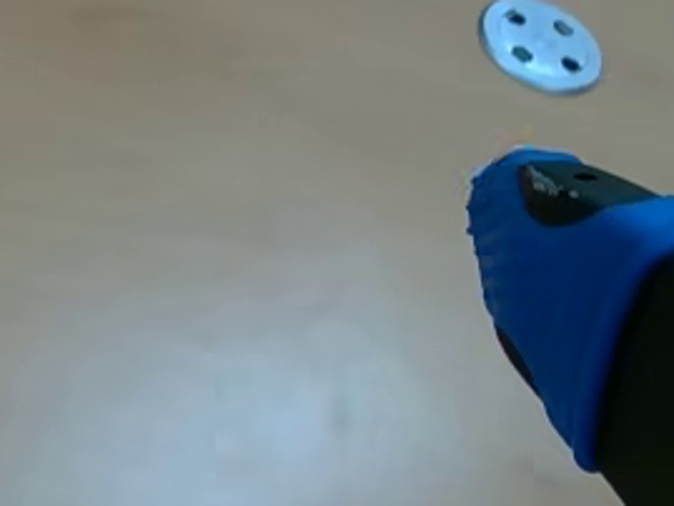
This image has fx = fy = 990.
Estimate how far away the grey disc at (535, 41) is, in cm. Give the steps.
Real size ~ 7.2 cm
Endpoints: (482, 15), (599, 73)
Apparent size = sqrt((599 - 482)**2 + (73 - 15)**2) = 131 px
Distance = focal length * real size / apparent size = 990 * 7.2 / 131 = 54.4 cm
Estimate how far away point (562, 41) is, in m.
0.561
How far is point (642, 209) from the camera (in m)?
0.097
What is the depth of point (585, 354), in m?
0.101
